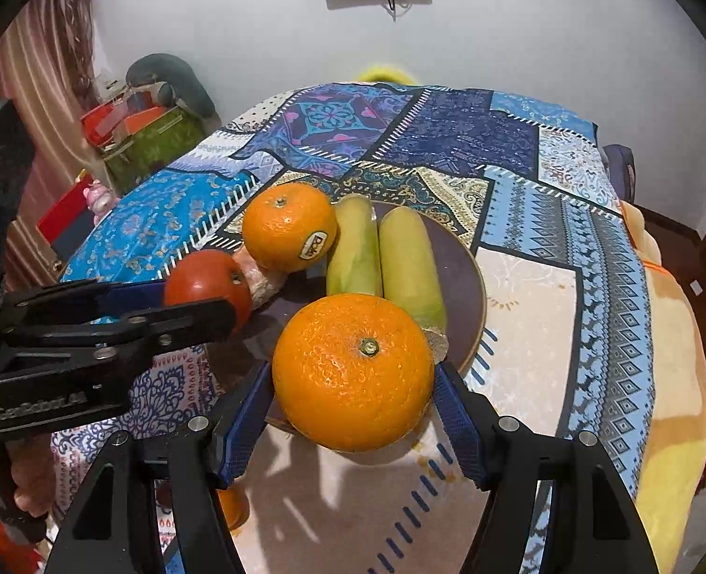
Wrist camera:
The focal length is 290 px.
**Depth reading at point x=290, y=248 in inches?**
approx. 6.4 in

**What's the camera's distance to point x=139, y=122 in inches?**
approx. 36.2 in

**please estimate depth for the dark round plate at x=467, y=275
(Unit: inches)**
approx. 7.2 in

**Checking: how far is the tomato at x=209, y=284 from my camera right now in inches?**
approx. 4.9 in

